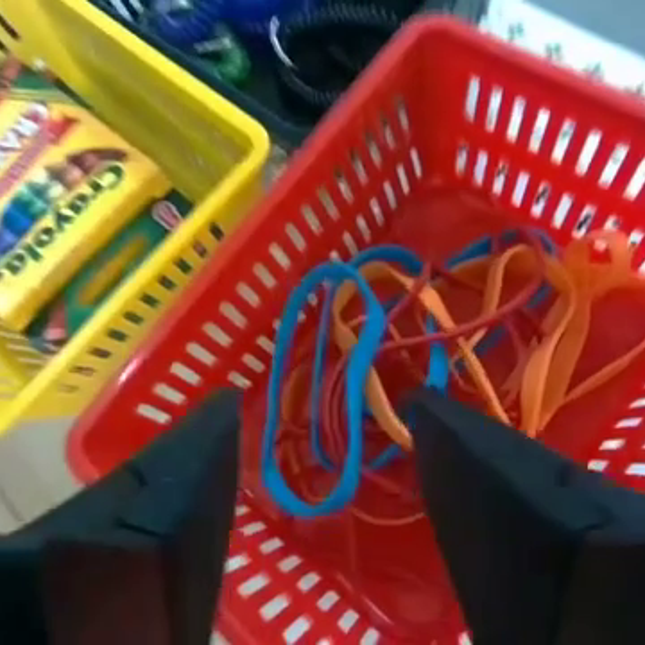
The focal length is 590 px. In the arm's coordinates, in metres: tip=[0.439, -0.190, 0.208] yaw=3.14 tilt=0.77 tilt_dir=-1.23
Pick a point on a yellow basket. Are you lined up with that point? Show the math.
Yellow basket: at (190, 108)
Spot straight below the gripper: (387, 456)
Offset right in the picture ≈ -0.046 m
Offset up in the picture ≈ 0.099 m
Picture right, in the arm's axes = (cos(yaw), sin(yaw)) = (cos(3.14), sin(3.14)) = (-1.000, 0.002)
Picture up, in the arm's axes = (-sin(yaw), cos(yaw)) = (-0.002, -1.000)
Move = offset right * picture right + offset up * picture up = -0.046 * (-1.000, 0.002) + 0.099 * (-0.002, -1.000) = (0.046, -0.099) m
Goal = tip + move = (0.439, -0.190) + (0.046, -0.099) = (0.485, -0.289) m
Distance to move = sqrt(0.046^2 + (-0.099)^2) = 0.109 m
Lined up (within 0.02 m)? 0.109 >= 0.02, so no
